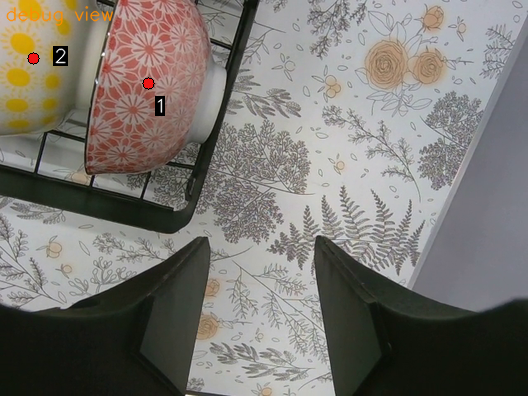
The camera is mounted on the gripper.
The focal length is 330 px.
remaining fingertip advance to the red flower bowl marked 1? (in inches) Estimated 1.8 inches.
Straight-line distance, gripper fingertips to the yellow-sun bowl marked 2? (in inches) Around 5.0 inches, I'd say.
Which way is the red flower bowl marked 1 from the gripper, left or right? I'd say left.
